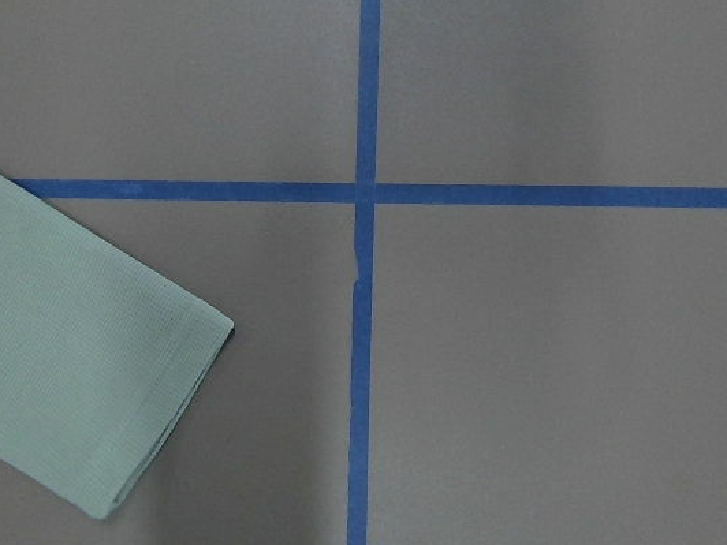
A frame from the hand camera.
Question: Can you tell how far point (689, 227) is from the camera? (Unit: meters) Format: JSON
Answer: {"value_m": 0.315}

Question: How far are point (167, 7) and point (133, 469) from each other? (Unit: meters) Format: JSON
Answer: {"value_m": 0.239}

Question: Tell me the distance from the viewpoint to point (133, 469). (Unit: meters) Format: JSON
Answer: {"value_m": 0.327}

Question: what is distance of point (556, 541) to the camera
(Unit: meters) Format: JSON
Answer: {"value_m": 0.317}

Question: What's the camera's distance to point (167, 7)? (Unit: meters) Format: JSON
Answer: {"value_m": 0.329}

